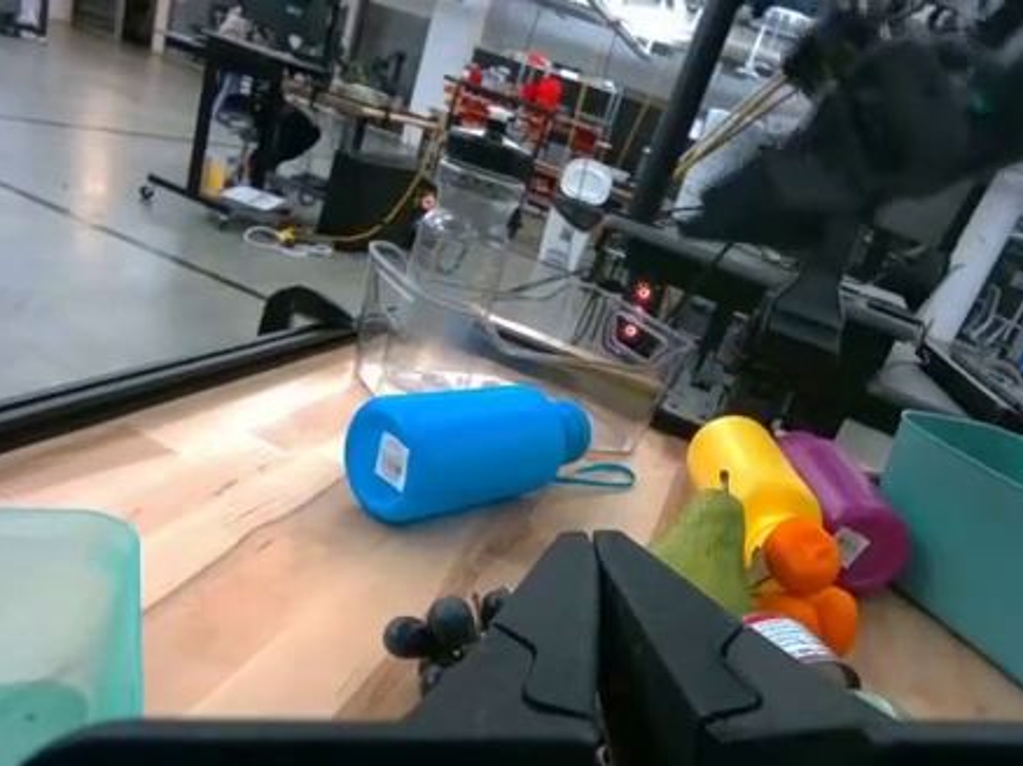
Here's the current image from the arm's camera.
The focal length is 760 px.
Which is nearer to bumping into the top border of the picture: the black lid or the blue bottle @ <454, 451>? Format: JSON
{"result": "the black lid"}

With the camera turned upside down around its lens axis, which side of the blue bottle @ <454, 451> would the yellow bottle @ <734, 447> be on, left or right? Format: JSON
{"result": "left"}

Were the yellow bottle @ <734, 447> and the black lid swapped, would the camera then see the black lid to the right or left of the yellow bottle @ <734, 447>? Format: JSON
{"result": "right"}

